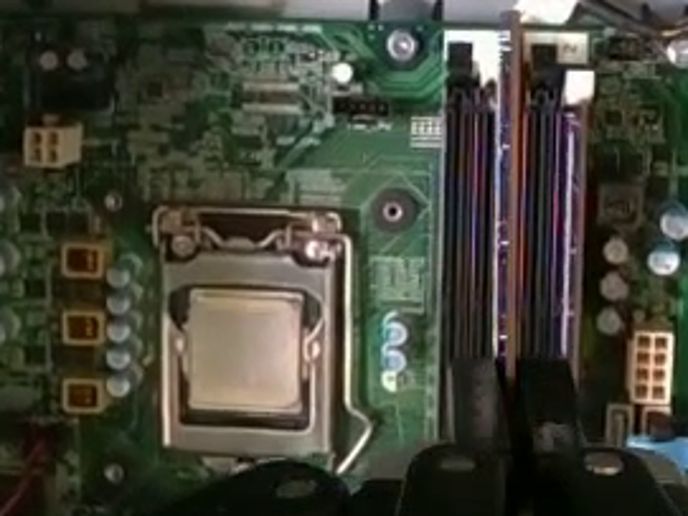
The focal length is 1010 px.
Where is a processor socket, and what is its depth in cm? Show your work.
Location: (255, 278)
Opposite edges: (161, 335), (349, 329)
Size in the image = √((349 - 161)² + (335 - 329)²) = 188 px
True size ≈ 5.0 cm
Depth = focal length · true size / size in the image = 1010 · 5.0 / 188 = 26.9 cm
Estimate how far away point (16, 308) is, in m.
0.272
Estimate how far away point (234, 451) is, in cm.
26.8
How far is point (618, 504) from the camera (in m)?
0.107
